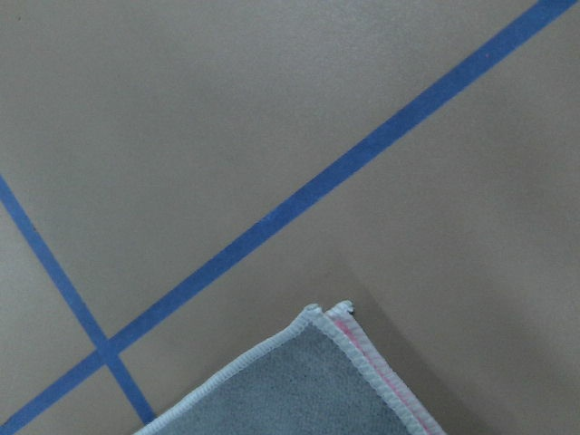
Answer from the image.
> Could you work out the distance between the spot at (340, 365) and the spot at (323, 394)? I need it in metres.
0.017 m
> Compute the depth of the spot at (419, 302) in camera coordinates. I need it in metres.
0.191 m
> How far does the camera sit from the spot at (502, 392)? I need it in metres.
0.184 m
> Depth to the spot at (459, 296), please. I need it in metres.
0.187 m
